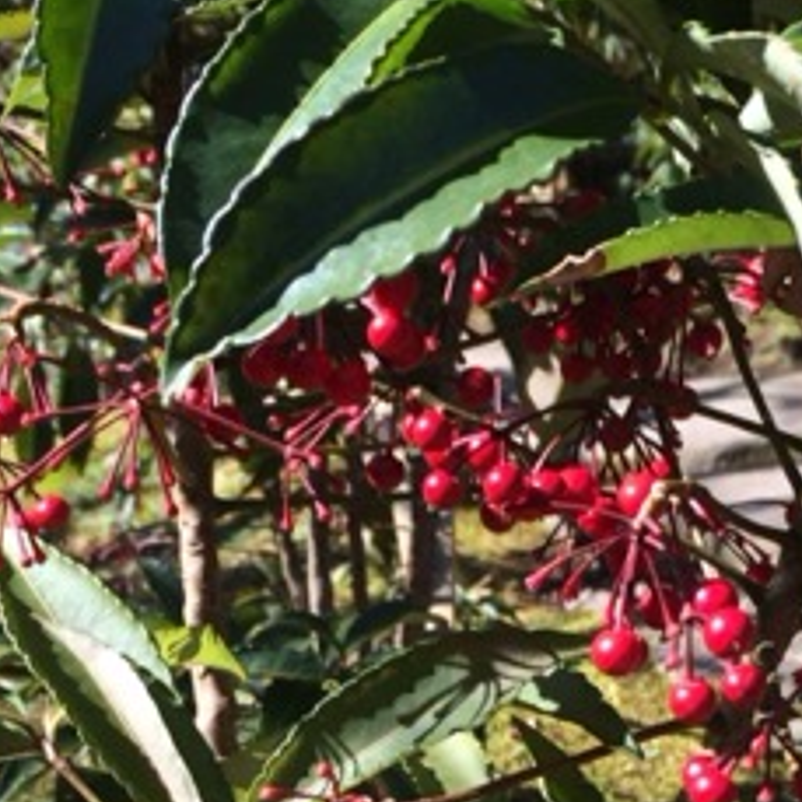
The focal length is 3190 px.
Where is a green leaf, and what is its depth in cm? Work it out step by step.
Location: (386, 187)
Opposite edges: (173, 316), (590, 64)
Apparent size = sqrt((590 - 173)^2 + (316 - 64)^2) = 487 px
Physical size: about 10.5 cm
Distance from the camera = focal length * physical size / apparent size = 3190 * 10.5 / 487 = 68.8 cm
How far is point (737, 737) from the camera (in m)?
0.749
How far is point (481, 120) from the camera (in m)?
0.695
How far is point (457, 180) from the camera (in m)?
0.693
